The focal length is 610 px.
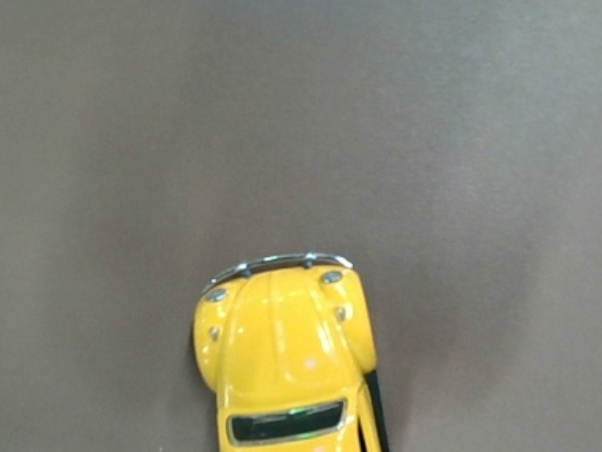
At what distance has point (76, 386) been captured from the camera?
17.9 cm

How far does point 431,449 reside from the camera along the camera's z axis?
0.17 meters

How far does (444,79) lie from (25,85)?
0.12 meters

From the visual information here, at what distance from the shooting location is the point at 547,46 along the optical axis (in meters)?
0.18

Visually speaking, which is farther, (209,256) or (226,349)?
(209,256)

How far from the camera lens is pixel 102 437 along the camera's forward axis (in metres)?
0.18

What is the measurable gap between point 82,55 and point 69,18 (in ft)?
0.04

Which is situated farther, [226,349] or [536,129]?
[536,129]

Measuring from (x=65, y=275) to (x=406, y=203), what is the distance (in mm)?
102

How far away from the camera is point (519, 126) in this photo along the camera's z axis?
0.18 meters

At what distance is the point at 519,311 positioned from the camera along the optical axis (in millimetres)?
173

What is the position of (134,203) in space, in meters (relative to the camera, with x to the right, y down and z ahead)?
(-0.048, -0.006, 0.181)

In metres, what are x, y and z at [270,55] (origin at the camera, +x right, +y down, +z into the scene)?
(-0.009, -0.049, 0.182)

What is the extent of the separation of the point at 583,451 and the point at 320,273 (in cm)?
9.7

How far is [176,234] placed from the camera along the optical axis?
18.0cm

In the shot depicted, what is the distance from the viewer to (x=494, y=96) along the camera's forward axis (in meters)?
0.18

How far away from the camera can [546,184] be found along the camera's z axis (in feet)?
0.57

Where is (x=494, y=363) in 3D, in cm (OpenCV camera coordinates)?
(5.7, 4.0, 17.2)

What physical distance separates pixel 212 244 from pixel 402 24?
0.09 metres

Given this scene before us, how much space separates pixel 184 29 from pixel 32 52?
45mm

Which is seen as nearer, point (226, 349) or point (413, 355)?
point (226, 349)
